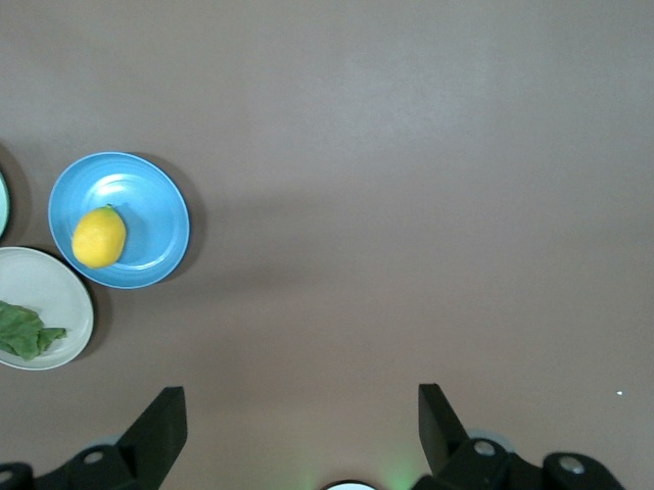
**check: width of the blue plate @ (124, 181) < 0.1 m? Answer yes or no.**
No

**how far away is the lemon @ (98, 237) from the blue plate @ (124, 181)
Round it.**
0.09 m

